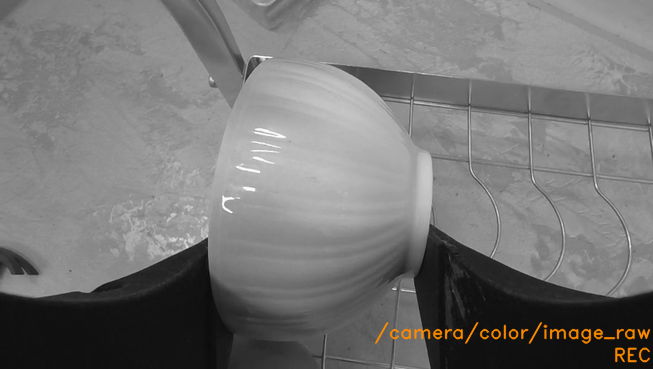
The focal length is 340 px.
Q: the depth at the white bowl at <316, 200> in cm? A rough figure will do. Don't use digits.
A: nine centimetres
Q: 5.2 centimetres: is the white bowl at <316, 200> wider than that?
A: yep
